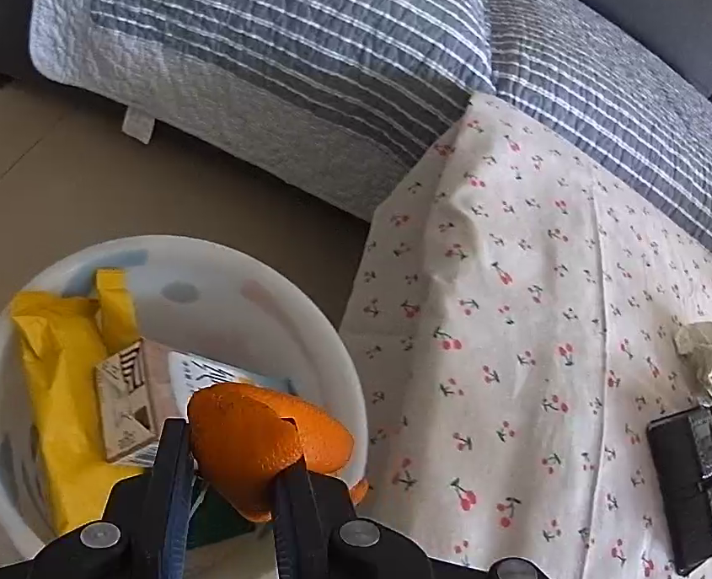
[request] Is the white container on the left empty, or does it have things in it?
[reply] It has things in it.
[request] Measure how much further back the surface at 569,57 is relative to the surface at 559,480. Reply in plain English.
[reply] Just about 10.3 inches.
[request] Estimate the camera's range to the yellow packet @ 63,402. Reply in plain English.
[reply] Maybe 7.1 inches.
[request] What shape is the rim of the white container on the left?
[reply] Round
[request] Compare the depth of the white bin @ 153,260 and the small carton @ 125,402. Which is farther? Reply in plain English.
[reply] The white bin is further.
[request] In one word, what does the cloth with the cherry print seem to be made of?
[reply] Fabric
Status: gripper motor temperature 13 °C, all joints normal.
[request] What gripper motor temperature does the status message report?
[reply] The gripper motor temperature is reported as 13 °C.
